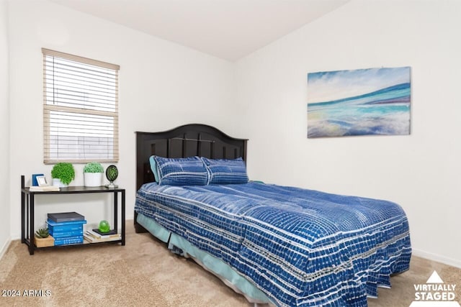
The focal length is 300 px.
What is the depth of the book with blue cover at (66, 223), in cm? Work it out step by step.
Endpoints: (46, 223), (86, 222)
Real size ~ 36.4 cm
Apparent size = sqrt((86 - 46)**2 + (223 - 222)**2) = 40 px
Depth = focal length * real size / apparent size = 300 * 36.4 / 40 = 273.0 cm
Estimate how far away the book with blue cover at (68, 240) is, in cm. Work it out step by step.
Endpoints: (54, 242), (83, 239)
Real size ~ 26.7 cm
Apparent size = sqrt((83 - 54)**2 + (242 - 239)**2) = 29 px
Depth = focal length * real size / apparent size = 300 * 26.7 / 29 = 276.2 cm
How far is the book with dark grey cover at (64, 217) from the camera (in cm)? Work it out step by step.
Endpoints: (47, 218), (84, 216)
Real size ~ 34.6 cm
Apparent size = sqrt((84 - 47)**2 + (218 - 216)**2) = 37 px
Depth = focal length * real size / apparent size = 300 * 34.6 / 37 = 280.5 cm
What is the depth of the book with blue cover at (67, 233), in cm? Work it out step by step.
Endpoints: (49, 234), (83, 232)
Real size ~ 30.4 cm
Apparent size = sqrt((83 - 49)**2 + (234 - 232)**2) = 34 px
Depth = focal length * real size / apparent size = 300 * 30.4 / 34 = 268.2 cm
